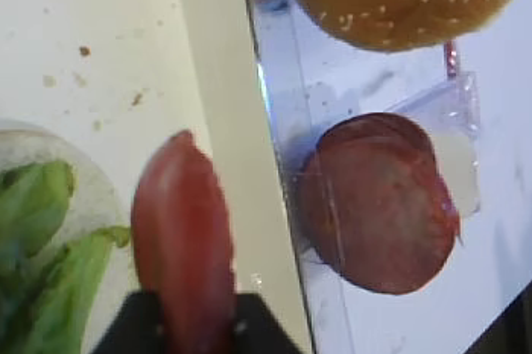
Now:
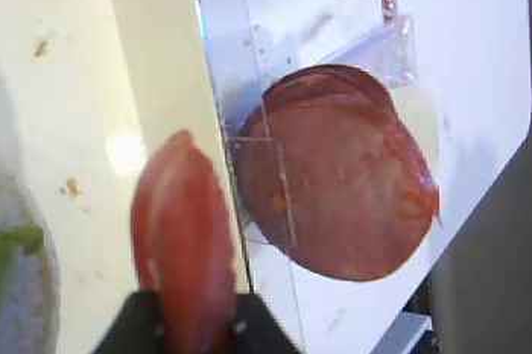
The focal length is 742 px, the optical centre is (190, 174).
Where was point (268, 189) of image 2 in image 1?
[320, 216]
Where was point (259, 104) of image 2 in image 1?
[314, 144]
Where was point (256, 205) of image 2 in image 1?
[311, 231]
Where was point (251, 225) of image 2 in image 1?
[310, 249]
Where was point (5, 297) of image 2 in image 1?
[102, 279]
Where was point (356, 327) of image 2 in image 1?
out of view
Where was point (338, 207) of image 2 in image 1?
[377, 230]
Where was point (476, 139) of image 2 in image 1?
out of view
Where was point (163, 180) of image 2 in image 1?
moved
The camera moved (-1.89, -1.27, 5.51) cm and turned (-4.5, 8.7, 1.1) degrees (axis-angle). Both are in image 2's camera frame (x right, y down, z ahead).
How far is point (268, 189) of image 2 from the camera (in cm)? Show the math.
In image 1: (320, 216)
Lens distortion: small
Corrected for the turn = (320, 216) rotated by (4.5, -8.7, -1.1) degrees = (206, 156)
Shift in x = 206 − 268 = -62 px
Pixels from centre = 206 − 190 = 16 px
Depth = (focal length × move right − pixels from centre × move ahead) ÷ shift = (742 × (-1.89) − 16 × 5.51) ÷ (-62) = (-1402.38 − 88.16) ÷ (-62) = -1490.54 ÷ (-62) = 24.0 cm
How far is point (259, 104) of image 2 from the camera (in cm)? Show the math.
In image 1: (314, 144)
Lens distortion: small
Corrected for the turn = (314, 144) rotated by (4.5, -8.7, -1.1) degrees = (199, 85)
Shift in x = 199 − 259 = -60 px
Pixels from centre = 199 − 190 = 9 px
Depth = (focal length × move right − pixels from centre × move ahead) ÷ shift = (742 × (-1.89) − 9 × 5.51) ÷ (-60) = (-1402.38 − 49.59) ÷ (-60) = -1451.97 ÷ (-60) = 24.2 cm
